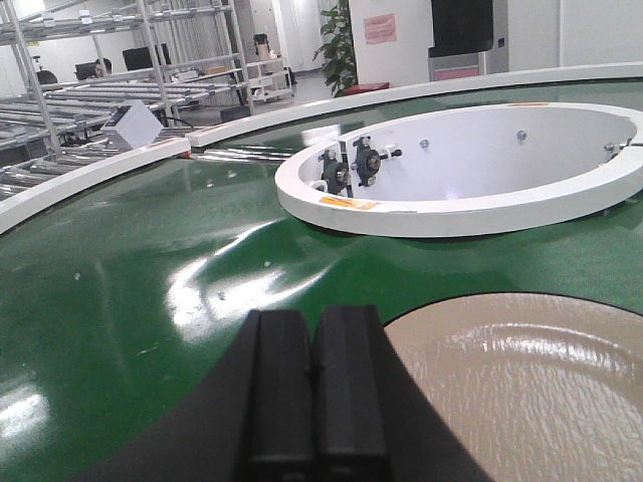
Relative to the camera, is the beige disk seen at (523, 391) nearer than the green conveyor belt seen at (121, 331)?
yep

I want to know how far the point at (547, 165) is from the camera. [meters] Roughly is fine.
0.96

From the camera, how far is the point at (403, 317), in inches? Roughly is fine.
14

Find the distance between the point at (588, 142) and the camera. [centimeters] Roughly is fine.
87

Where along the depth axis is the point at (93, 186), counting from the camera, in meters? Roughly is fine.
1.07

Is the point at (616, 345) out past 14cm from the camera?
yep

